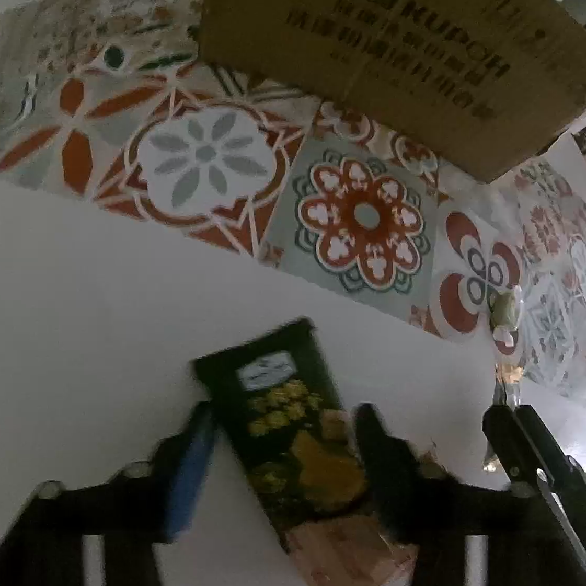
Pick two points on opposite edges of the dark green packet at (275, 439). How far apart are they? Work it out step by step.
Actual size ~ 4.5 cm
Endpoints: (237, 455), (343, 413)
Size in the image = sqrt((343 - 237)**2 + (455 - 413)**2) = 114 px
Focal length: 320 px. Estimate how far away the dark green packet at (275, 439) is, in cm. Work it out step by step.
Depth = focal length * actual size / size in the image = 320 * 4.5 / 114 = 12.6 cm
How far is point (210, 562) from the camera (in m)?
0.111
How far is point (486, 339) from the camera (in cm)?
16.7
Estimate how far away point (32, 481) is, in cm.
9.8
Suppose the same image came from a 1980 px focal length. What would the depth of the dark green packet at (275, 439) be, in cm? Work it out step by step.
Depth = focal length * actual size / size in the image = 1980 * 4.5 / 114 = 78.2 cm
